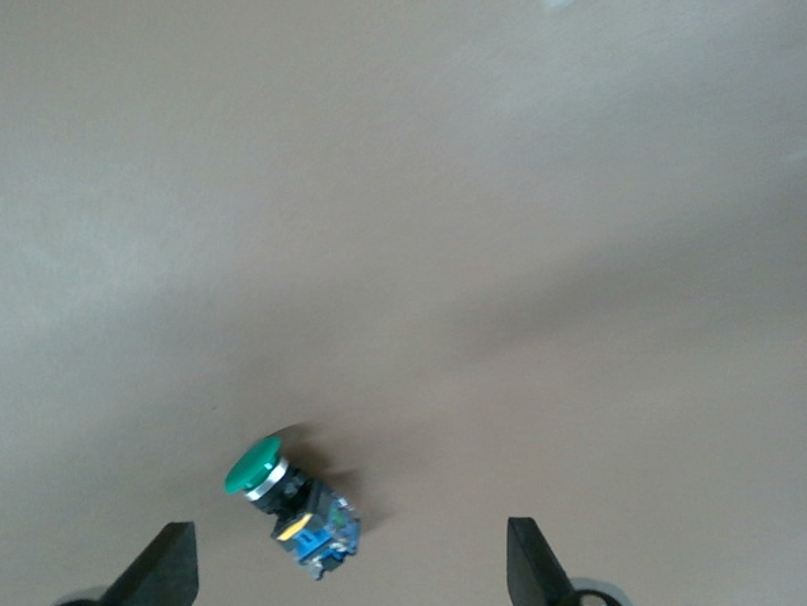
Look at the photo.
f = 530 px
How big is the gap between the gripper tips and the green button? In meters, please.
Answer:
0.130
